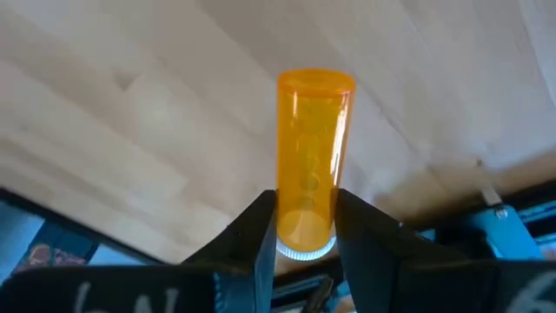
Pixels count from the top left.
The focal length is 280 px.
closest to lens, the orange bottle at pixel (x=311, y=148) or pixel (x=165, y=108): the orange bottle at pixel (x=311, y=148)
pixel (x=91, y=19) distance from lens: 184 mm
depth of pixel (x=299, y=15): 170 mm
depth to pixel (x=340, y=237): 94 mm
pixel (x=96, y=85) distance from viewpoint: 217 mm
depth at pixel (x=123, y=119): 236 mm
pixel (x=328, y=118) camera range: 79 mm
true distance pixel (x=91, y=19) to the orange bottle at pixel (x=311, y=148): 188 mm
